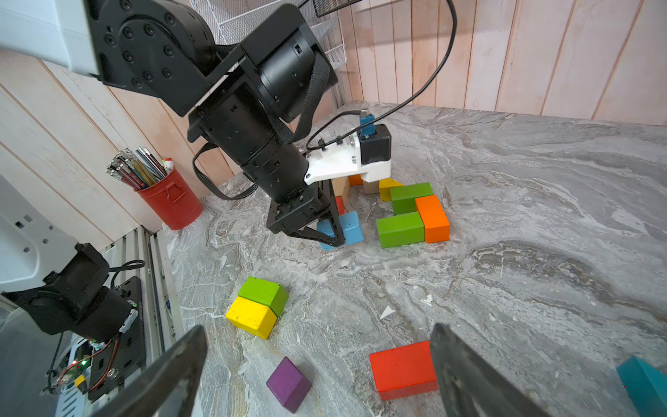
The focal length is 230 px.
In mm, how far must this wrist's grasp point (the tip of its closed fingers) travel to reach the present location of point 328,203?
167

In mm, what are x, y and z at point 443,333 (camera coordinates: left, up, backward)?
(-46, -45, -87)

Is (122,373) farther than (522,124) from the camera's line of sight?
No

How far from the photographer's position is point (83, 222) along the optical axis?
22.32 inches

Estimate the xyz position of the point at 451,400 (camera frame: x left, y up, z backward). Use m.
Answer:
(-0.047, -0.064, -0.082)

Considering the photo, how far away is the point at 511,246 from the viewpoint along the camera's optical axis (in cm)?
28.6

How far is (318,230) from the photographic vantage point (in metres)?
0.298

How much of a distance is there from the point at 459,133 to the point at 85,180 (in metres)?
0.847

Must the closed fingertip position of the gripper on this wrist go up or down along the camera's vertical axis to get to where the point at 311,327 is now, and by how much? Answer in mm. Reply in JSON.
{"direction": "down", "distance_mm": 90}

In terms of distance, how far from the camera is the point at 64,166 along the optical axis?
517mm

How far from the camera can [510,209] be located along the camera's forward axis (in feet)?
1.061

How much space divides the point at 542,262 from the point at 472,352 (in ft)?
0.907

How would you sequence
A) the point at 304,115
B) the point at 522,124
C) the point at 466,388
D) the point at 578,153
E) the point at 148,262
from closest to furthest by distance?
the point at 466,388 < the point at 304,115 < the point at 578,153 < the point at 522,124 < the point at 148,262

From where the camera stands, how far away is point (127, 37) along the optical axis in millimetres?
158

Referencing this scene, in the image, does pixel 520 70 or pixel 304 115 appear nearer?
pixel 304 115

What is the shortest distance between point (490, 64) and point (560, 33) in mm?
109

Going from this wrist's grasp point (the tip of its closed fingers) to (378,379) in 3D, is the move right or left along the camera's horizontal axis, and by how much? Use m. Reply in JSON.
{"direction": "right", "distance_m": 0.051}

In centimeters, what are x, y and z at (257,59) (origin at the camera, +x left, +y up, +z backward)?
(5.0, 10.8, -18.6)

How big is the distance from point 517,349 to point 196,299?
0.418 metres

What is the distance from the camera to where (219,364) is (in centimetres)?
29.0

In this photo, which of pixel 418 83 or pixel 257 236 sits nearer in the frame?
pixel 257 236

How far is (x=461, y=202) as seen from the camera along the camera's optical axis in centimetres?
35.9

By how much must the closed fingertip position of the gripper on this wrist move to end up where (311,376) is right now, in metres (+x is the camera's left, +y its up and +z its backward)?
(0.010, -0.121, -0.156)

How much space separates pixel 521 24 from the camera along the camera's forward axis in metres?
0.425

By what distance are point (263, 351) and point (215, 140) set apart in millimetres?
235

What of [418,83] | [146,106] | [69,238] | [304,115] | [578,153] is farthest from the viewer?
[418,83]

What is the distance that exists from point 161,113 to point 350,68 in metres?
0.594
